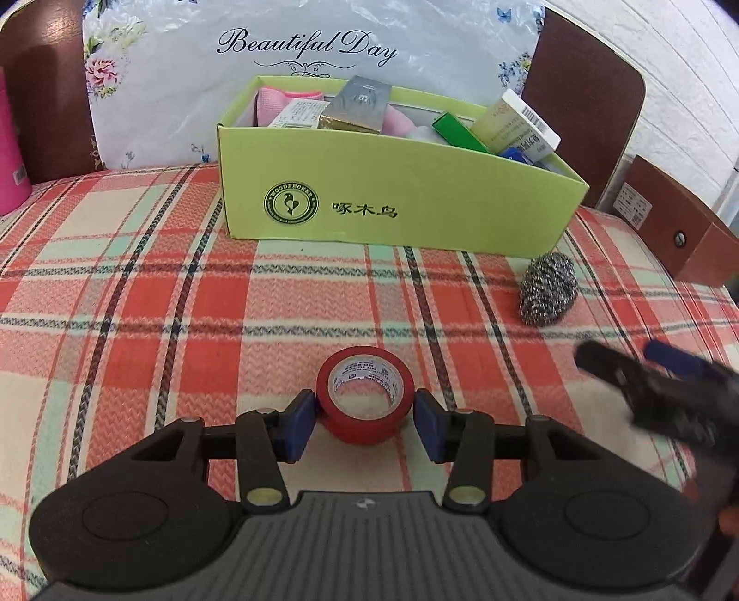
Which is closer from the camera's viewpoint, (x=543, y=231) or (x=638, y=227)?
(x=543, y=231)

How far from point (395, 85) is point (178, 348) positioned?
1.017ft

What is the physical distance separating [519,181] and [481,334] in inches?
4.49

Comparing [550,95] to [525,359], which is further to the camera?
[550,95]

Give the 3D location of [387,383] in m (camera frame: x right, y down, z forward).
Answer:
(0.012, 0.036, 0.173)

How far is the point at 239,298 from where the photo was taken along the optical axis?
0.203 metres

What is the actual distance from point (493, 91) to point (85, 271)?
0.425 m

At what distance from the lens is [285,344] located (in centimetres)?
18.9

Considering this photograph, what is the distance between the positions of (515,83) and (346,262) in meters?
0.295

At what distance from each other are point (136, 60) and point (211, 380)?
0.327 m

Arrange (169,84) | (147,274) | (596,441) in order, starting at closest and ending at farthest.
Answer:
(596,441), (147,274), (169,84)

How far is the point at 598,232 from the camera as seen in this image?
359 mm

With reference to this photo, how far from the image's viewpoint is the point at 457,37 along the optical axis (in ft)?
0.840

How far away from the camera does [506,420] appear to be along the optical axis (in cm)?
17.9

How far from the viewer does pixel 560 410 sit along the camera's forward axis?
7.49 inches

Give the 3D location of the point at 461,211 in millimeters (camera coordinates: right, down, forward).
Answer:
(71, -75, 238)

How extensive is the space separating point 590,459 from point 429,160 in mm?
191

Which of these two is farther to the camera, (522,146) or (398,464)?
(522,146)

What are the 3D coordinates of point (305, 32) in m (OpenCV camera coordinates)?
(-0.055, -0.265, 0.240)

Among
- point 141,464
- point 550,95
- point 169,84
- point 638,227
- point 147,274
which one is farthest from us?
point 638,227

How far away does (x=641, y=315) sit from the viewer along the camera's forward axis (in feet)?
0.910

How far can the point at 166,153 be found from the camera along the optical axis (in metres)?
0.309

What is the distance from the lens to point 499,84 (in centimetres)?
29.7
